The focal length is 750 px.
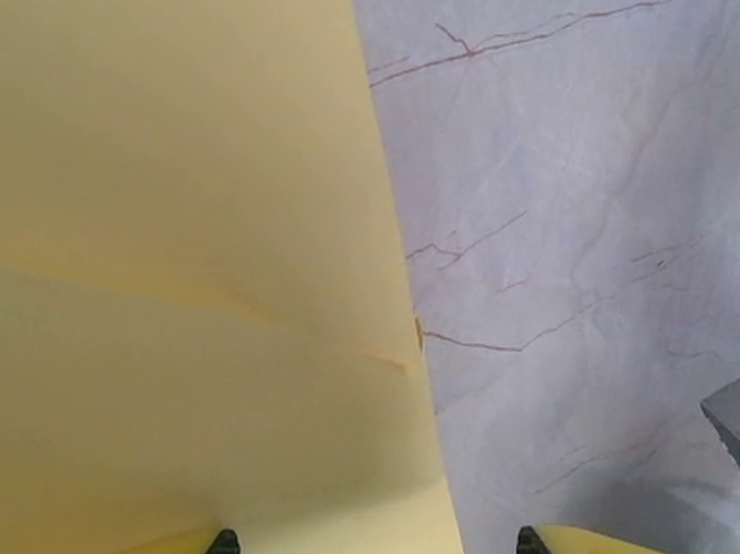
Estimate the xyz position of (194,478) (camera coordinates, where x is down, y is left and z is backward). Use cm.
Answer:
(2.4, 2.1, -8.7)

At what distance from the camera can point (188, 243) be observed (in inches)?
3.18

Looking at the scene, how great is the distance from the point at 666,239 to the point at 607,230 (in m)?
0.025

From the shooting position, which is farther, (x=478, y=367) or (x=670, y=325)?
(x=670, y=325)

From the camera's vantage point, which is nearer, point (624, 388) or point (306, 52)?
point (306, 52)

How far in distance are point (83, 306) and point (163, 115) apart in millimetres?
21

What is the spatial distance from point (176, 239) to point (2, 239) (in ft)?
0.057

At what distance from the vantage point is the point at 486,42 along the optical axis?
10.7cm

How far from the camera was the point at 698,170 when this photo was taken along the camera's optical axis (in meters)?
0.161

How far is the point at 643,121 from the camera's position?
141 millimetres

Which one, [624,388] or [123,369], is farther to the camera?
[624,388]

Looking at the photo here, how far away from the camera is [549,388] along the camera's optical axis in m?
0.137

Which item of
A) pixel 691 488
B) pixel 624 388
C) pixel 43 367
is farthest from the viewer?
pixel 691 488

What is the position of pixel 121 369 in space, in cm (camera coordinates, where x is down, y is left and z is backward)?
(1.0, 2.6, -7.9)

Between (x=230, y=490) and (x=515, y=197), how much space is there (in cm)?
6.2

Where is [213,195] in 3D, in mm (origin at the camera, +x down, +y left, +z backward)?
(-9, 17, -81)

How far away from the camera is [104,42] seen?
0.070 m

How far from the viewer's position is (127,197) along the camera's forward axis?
0.075 m

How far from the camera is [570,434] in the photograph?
0.146 meters

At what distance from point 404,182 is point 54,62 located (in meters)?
0.048

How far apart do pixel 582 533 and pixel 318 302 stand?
41mm

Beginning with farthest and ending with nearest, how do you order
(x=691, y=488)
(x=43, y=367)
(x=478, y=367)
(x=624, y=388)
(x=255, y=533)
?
(x=691, y=488)
(x=624, y=388)
(x=478, y=367)
(x=255, y=533)
(x=43, y=367)

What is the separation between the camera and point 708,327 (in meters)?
0.181
